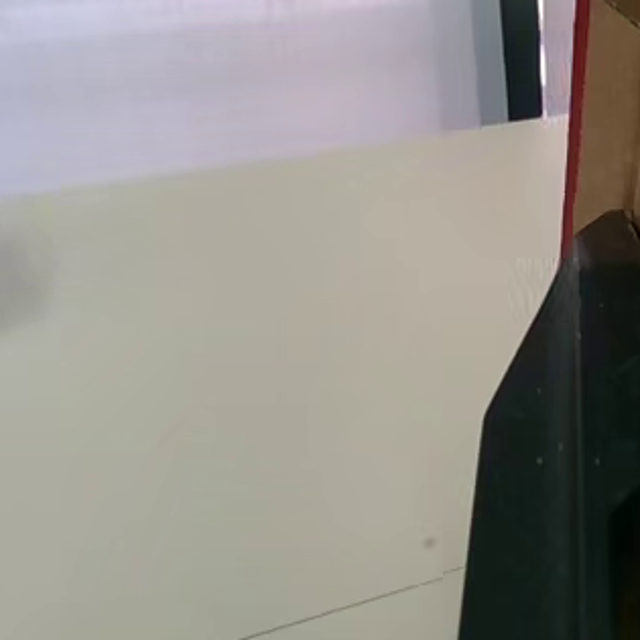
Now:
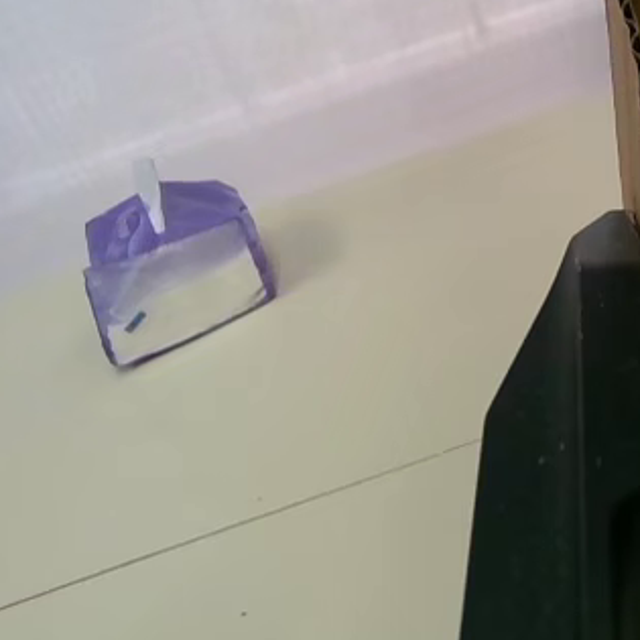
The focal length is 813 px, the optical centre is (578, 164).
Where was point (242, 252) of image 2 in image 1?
out of view
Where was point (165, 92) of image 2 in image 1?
out of view
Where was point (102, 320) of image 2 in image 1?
out of view
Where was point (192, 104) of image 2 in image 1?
out of view
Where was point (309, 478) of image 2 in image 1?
out of view
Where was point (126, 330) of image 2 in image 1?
out of view
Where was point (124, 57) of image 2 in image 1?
out of view
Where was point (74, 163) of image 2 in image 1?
out of view
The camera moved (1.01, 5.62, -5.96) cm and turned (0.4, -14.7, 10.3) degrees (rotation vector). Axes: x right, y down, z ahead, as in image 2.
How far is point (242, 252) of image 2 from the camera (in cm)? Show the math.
In image 1: out of view, so can't triangulate
Depth by eye: about 51.1 cm
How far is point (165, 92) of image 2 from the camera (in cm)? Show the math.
In image 1: out of view, so can't triangulate
Depth by eye: about 70.9 cm
